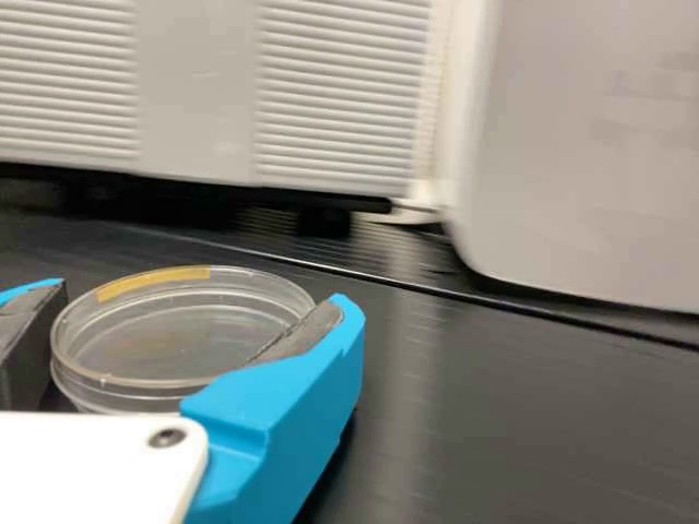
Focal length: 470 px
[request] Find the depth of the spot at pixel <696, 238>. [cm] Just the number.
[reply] 18.7
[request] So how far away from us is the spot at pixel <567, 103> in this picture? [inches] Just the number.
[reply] 7.0
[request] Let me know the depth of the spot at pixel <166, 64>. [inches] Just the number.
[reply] 8.2
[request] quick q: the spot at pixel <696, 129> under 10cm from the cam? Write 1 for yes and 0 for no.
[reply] 0
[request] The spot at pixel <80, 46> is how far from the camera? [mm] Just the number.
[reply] 205
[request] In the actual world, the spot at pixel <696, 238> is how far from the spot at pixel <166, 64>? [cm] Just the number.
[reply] 22.9
